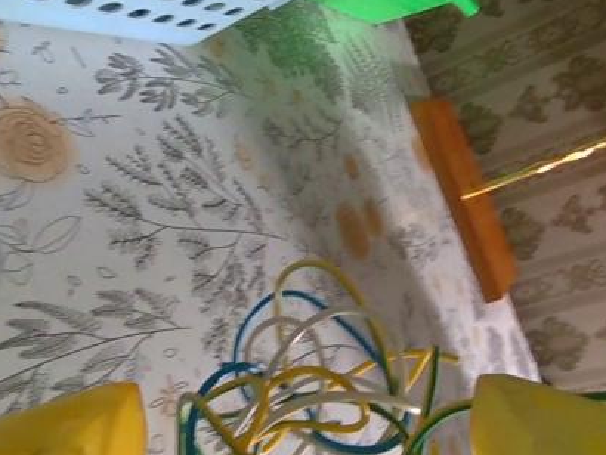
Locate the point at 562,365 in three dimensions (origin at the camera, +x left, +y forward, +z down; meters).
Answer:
(-0.315, 0.708, 0.167)

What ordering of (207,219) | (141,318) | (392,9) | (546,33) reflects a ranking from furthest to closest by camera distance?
(546,33) → (392,9) → (207,219) → (141,318)

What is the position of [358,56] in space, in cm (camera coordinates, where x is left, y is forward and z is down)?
(-4.8, 49.4, -14.9)

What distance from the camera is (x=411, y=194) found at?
0.49 m

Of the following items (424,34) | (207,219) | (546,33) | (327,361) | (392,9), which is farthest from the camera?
(424,34)

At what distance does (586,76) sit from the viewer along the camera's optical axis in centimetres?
65.9

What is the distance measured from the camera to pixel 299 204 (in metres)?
0.32

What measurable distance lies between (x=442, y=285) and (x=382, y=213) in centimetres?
10.4

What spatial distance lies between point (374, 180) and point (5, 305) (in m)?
0.31

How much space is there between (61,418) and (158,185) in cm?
15.7

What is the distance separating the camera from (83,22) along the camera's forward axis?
20.5 centimetres

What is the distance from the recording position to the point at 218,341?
0.23 m

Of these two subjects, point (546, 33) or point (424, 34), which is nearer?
point (546, 33)

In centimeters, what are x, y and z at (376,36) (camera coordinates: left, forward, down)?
(-7.2, 56.0, -18.9)

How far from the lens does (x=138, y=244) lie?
20.8 centimetres

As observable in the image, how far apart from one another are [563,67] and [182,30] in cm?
56.4

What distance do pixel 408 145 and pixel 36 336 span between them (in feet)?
1.38

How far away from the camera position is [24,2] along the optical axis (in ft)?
0.57

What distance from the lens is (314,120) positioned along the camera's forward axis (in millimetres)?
372

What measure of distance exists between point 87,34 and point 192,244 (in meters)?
0.09

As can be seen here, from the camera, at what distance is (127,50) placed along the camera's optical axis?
0.24m

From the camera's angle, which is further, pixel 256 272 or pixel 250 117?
pixel 250 117

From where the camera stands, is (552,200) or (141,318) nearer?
(141,318)
